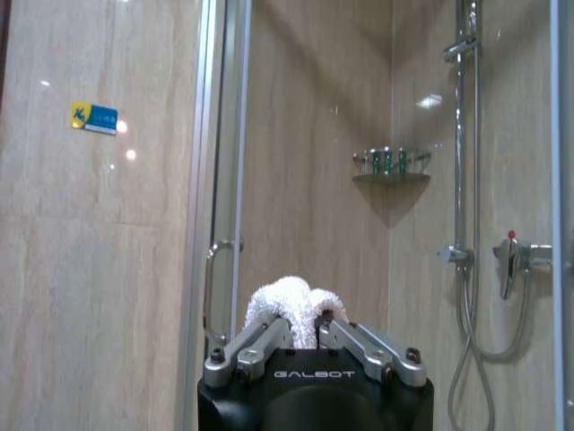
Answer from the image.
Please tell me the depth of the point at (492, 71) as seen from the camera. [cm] about 90.6 cm
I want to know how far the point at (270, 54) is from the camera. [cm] about 107.2 cm
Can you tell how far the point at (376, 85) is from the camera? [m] about 1.238 m
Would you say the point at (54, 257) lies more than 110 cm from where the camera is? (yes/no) no
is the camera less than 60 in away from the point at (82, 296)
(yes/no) yes
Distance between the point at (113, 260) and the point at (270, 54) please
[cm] about 74.0 cm
